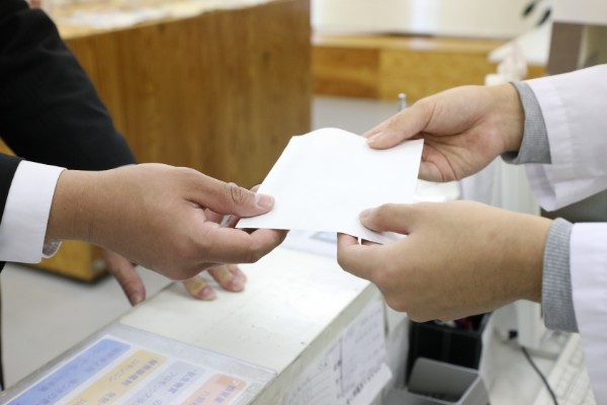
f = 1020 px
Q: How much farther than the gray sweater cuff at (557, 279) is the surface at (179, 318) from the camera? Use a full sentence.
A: In this image, the surface at (179, 318) is behind the gray sweater cuff at (557, 279) by roughly 14.0 centimeters.
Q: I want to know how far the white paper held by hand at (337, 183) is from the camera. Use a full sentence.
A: The depth of the white paper held by hand at (337, 183) is 80.2 centimeters.
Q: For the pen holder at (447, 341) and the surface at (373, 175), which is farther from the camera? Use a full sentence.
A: For the pen holder at (447, 341) versus the surface at (373, 175), the deeper object is the pen holder at (447, 341).
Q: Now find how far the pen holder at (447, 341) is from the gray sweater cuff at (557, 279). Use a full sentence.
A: Measured in 3D, the distance from the gray sweater cuff at (557, 279) to the pen holder at (447, 341) is 28.2 centimeters.
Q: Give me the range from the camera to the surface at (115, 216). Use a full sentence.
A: From the lens, the surface at (115, 216) is about 75.4 centimeters away.
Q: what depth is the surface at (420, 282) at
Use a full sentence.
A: Seen from the camera, the surface at (420, 282) lies at a depth of 72.6 centimeters.
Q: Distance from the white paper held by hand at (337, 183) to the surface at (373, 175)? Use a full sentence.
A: The straight-line distance between the surface at (373, 175) and the white paper held by hand at (337, 183) is 3.4 centimeters.
